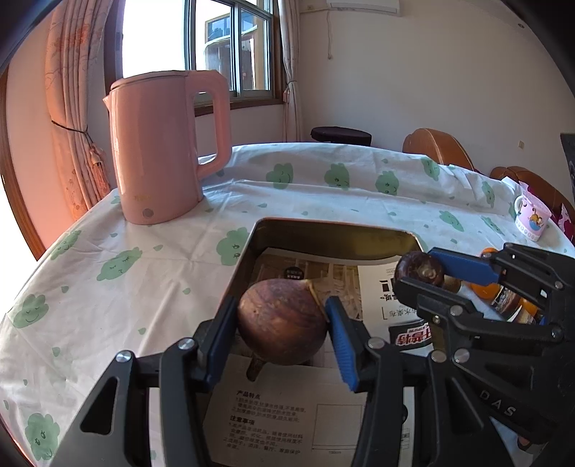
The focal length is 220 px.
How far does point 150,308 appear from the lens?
0.542ft

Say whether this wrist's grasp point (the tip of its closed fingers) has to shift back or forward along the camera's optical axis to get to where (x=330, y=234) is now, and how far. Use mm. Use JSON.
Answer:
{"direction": "forward", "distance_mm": 65}

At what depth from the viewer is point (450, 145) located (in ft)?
3.21

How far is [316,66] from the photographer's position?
177.1 centimetres

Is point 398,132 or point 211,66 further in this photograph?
point 398,132

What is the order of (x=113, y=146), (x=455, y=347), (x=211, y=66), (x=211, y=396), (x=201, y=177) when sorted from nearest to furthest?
(x=455, y=347) → (x=211, y=396) → (x=113, y=146) → (x=201, y=177) → (x=211, y=66)

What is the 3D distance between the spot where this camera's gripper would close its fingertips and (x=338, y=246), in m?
0.10

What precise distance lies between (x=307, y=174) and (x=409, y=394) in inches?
13.13

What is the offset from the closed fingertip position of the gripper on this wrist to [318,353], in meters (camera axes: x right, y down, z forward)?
(0.026, 0.040, 0.008)

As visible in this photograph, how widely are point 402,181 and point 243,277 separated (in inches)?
12.98

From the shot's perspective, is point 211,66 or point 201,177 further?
point 211,66

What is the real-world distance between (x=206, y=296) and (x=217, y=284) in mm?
17

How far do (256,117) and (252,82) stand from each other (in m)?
0.41

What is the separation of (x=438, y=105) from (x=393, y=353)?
104.20 inches

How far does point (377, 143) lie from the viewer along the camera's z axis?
2064mm

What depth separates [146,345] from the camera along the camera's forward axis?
136 mm

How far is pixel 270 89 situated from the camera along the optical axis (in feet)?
5.81

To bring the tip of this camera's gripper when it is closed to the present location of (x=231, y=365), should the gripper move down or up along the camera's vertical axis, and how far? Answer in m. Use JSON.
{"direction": "down", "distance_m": 0.047}

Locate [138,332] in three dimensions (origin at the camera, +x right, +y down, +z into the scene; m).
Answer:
(-0.119, 0.072, 0.145)

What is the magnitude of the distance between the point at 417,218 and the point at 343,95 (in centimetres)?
229.6

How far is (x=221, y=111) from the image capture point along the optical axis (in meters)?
0.26

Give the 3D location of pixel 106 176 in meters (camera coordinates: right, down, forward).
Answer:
(-0.648, -0.258, 0.595)

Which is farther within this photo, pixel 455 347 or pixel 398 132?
pixel 398 132

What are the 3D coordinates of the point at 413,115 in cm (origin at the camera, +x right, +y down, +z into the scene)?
(140.1, -138.4, 171.5)

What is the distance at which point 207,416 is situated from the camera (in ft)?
0.33

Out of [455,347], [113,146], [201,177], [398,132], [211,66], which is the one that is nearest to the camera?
[455,347]

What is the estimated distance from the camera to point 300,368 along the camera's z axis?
0.13 metres
